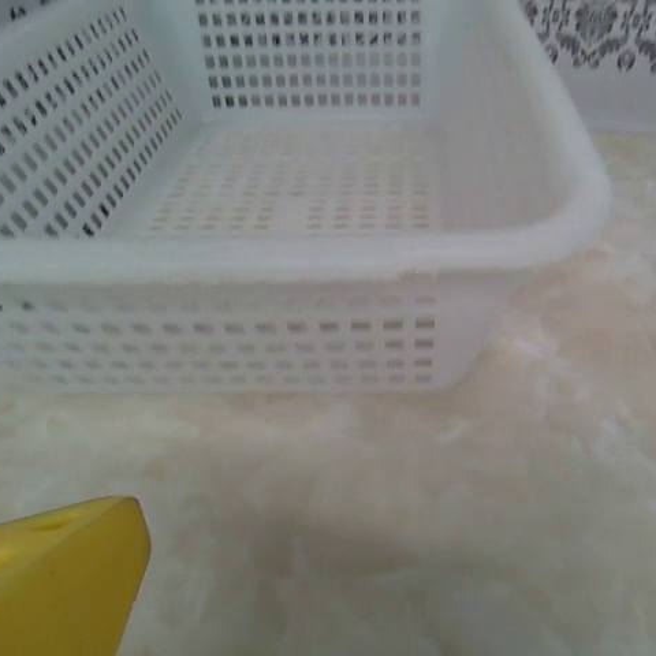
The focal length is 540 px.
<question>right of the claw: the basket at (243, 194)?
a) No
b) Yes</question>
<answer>a)</answer>
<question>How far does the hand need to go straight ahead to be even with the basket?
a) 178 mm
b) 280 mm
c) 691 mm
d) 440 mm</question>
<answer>b)</answer>
